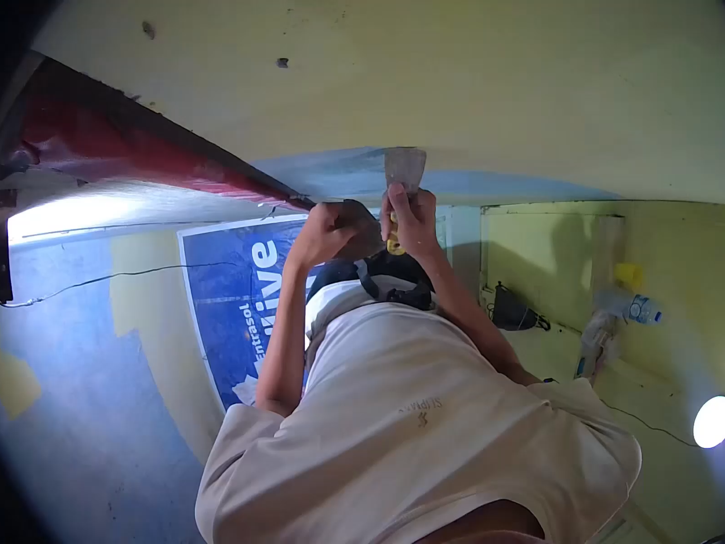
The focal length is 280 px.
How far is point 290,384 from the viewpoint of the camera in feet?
1.341

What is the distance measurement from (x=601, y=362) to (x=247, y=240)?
233.9 cm

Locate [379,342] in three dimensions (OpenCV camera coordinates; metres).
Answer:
(0.020, 0.085, 0.328)

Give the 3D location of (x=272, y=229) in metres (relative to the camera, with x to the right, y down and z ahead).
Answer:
(-0.668, -0.312, 1.961)

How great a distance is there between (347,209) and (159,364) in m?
1.855

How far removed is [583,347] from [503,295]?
93.0 centimetres

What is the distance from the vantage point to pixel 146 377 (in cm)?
143.5

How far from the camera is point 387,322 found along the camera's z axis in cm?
37.4

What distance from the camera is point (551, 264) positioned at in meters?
1.180

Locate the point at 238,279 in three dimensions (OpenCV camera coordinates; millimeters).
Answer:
(-992, 64, 2059)

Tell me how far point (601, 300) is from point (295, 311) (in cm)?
107.2

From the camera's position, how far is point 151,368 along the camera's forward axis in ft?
4.692

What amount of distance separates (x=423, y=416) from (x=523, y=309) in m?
1.590

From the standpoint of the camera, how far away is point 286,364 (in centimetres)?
40.3

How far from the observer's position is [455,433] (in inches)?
7.19

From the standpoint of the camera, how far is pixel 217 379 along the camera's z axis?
7.566ft

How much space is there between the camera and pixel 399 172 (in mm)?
322
